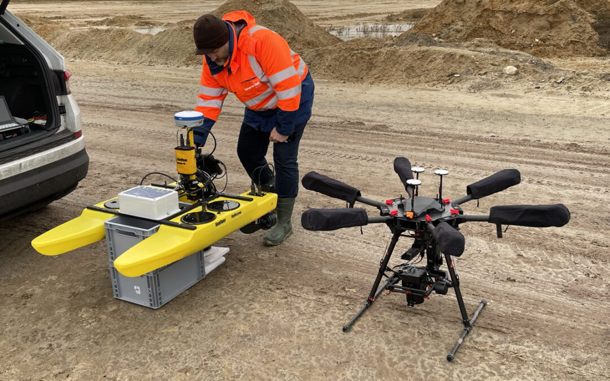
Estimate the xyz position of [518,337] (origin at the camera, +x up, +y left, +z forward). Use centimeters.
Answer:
(-89, -130, 332)

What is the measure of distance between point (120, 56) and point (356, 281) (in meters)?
17.6

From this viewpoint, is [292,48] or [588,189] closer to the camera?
[588,189]

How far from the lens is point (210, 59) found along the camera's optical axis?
4.12m

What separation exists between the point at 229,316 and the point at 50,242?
4.07 ft

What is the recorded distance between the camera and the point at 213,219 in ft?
11.8

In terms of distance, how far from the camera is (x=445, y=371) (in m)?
3.03

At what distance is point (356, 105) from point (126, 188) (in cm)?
609

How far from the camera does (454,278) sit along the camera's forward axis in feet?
10.6

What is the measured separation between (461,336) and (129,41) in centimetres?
1957

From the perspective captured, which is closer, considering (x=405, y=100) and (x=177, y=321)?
(x=177, y=321)

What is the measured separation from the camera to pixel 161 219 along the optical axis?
3.59 meters

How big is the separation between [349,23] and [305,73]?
72.4ft

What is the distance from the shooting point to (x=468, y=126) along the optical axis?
30.2 ft

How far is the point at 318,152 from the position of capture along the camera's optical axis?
302 inches

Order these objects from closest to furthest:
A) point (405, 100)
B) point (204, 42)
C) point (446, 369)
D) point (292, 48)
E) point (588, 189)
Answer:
point (446, 369) < point (204, 42) < point (588, 189) < point (405, 100) < point (292, 48)

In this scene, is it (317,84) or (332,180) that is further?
(317,84)

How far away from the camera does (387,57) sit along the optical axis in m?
14.6

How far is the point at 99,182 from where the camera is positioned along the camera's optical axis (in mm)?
6312

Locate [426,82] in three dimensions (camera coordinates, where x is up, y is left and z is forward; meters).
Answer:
(2.64, -2.98, 13.38)

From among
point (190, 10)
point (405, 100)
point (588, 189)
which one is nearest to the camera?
point (588, 189)

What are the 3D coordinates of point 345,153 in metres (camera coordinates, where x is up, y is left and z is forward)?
(0.52, -0.57, 7.61)

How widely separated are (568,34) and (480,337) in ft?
54.2
